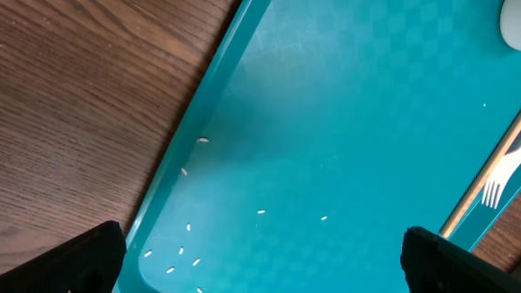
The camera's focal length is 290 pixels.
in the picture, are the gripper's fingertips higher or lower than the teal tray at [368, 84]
lower
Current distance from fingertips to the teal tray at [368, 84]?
154mm
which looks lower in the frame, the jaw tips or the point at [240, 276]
the point at [240, 276]
